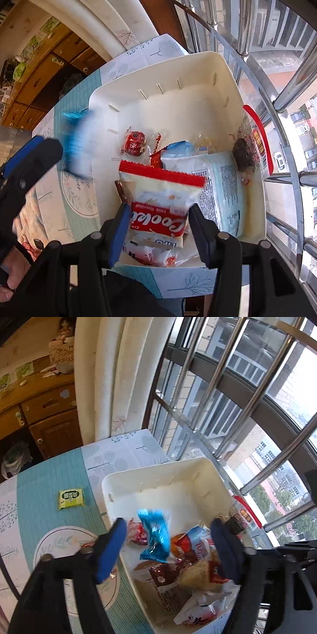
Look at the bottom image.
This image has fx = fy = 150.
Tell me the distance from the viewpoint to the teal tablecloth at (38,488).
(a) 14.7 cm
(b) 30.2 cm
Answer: b
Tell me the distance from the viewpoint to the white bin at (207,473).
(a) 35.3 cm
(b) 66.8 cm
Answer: a
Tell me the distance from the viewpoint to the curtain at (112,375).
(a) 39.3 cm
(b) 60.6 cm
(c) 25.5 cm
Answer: c
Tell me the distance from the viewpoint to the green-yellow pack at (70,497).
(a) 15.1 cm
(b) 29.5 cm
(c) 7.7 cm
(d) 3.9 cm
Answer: b
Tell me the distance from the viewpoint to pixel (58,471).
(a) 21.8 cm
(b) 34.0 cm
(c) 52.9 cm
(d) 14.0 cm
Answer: b
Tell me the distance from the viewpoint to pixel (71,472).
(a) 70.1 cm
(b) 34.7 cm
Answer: b
